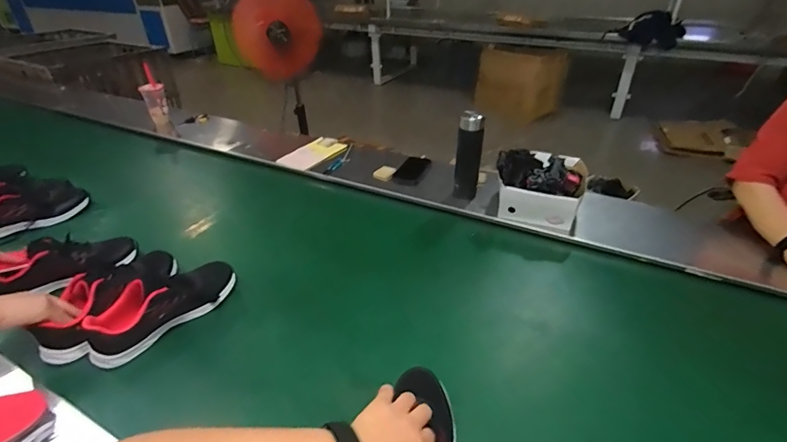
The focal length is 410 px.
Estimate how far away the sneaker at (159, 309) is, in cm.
75.5
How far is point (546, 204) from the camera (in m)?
0.990
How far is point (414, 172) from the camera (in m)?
1.247
